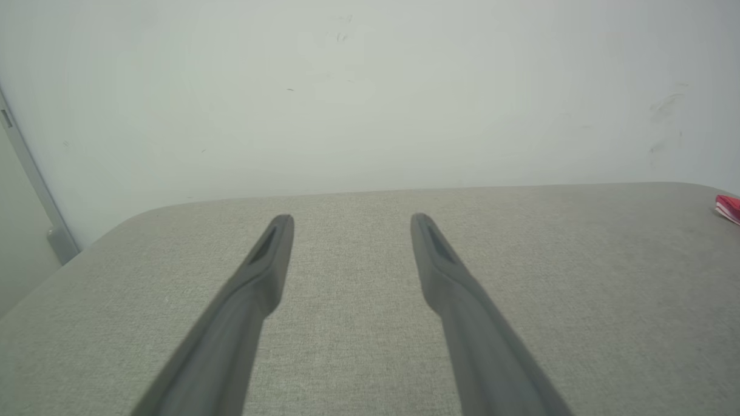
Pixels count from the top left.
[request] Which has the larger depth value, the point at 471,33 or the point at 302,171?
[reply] The point at 302,171.
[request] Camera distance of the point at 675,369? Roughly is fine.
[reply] 22cm.
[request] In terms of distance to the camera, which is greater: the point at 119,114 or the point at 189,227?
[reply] The point at 119,114.
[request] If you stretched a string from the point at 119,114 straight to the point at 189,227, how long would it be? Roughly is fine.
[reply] 39cm.
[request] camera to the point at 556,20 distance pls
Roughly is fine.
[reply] 56cm.
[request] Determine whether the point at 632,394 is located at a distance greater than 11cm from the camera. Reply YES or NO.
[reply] YES.
